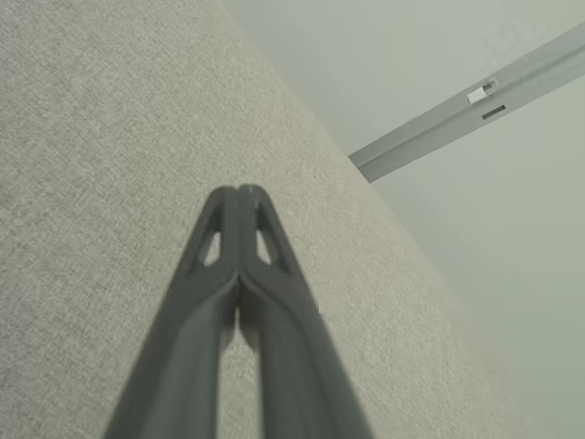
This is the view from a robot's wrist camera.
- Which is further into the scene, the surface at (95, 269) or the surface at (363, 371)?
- the surface at (363, 371)
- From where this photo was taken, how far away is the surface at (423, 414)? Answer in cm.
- 35.5 centimeters
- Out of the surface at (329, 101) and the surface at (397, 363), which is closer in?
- the surface at (397, 363)
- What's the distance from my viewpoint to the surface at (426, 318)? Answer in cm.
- 44.3 centimeters
